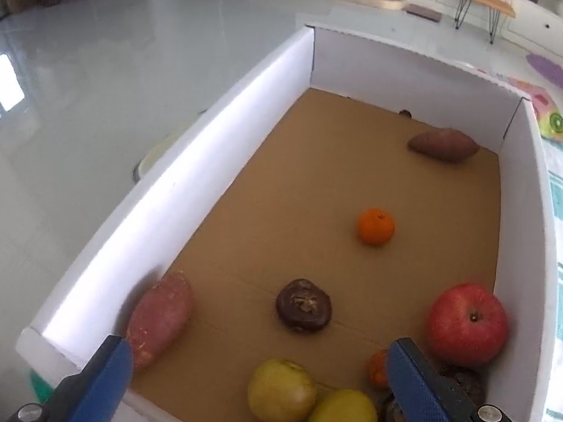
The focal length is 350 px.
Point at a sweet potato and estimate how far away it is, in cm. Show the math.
Position in the image: (162, 313)
Endpoints: (137, 302), (177, 337)
Apparent size = √((177 − 137)² + (337 − 302)²) = 53 px
Real size ≈ 3.9 cm
Distance from the camera = focal length × real size ÷ apparent size = 350 × 3.9 ÷ 53 = 25.8 cm
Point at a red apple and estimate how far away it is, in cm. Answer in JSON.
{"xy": [467, 323], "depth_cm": 21.4}
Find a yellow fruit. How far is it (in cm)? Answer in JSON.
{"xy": [282, 395], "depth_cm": 21.1}
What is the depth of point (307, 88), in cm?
45.3
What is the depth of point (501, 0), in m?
1.578
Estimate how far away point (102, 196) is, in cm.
107.7
